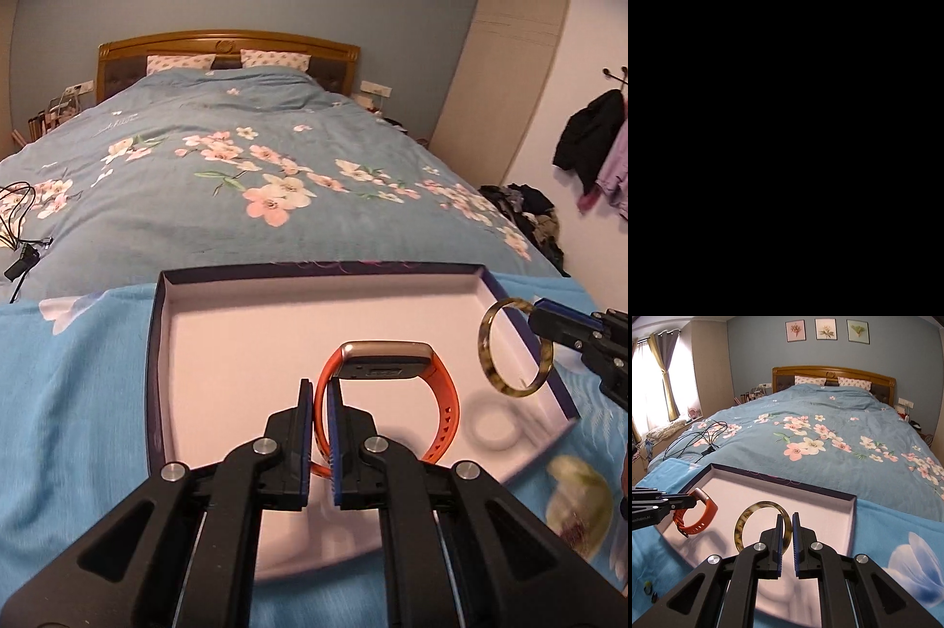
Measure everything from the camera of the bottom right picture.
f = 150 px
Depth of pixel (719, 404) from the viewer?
The camera is 2271 mm from pixel (719, 404).
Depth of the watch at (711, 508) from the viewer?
The camera is 148 mm from the watch at (711, 508).
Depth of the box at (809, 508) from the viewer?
The camera is 226 mm from the box at (809, 508).
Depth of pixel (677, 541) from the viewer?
The camera is 171 mm from pixel (677, 541).
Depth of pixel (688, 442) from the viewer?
The camera is 727 mm from pixel (688, 442).
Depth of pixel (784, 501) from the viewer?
The camera is 238 mm from pixel (784, 501).
